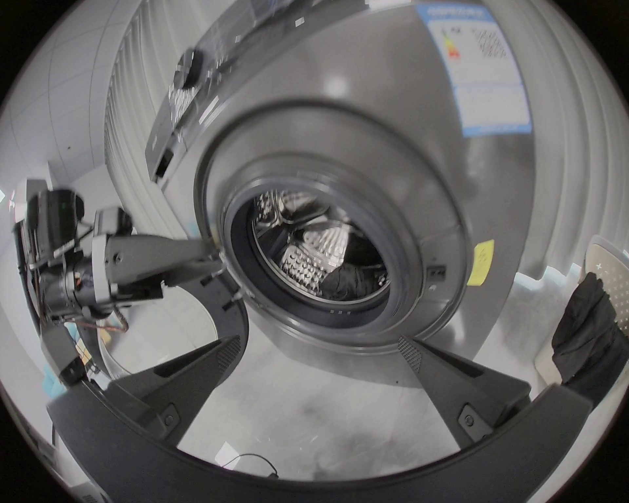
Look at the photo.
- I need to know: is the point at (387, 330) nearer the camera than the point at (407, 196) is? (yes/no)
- No
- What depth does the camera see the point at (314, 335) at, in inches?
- Around 15.3 in
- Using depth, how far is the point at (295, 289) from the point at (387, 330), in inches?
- Around 9.4 in
